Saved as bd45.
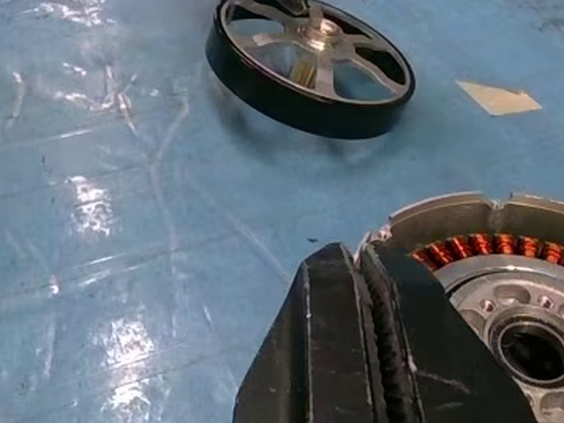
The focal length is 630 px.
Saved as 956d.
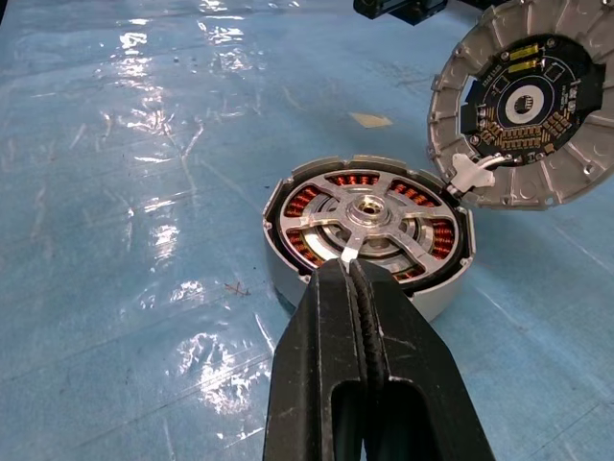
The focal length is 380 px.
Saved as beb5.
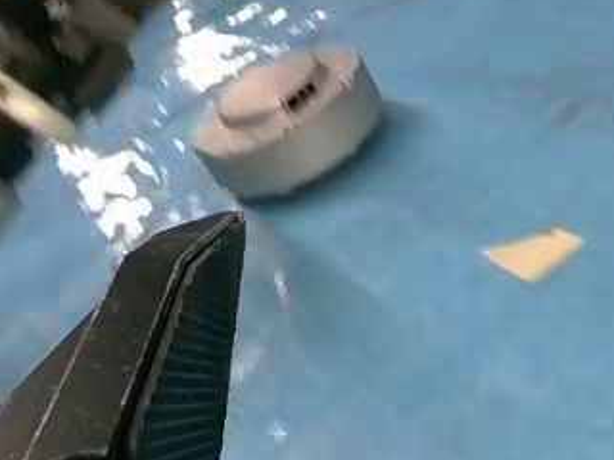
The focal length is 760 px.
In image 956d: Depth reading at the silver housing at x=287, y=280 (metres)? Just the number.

0.152

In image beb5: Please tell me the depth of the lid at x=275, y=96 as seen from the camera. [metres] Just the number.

0.358

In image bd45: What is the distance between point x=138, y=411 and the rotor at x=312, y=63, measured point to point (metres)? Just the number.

0.135

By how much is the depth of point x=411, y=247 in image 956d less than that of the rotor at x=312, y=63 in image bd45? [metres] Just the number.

0.072

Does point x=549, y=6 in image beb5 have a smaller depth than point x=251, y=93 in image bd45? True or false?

false

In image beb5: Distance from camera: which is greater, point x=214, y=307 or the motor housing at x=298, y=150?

motor housing at x=298, y=150

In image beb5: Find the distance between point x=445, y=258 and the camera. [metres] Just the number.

0.269

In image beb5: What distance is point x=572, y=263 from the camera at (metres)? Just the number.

0.236

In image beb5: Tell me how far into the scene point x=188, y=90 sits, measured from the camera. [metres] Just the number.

0.566

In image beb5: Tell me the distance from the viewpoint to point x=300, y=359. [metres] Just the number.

0.264

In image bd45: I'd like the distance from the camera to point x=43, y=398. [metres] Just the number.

0.157

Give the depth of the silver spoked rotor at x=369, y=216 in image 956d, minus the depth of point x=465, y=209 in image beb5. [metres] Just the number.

-0.120

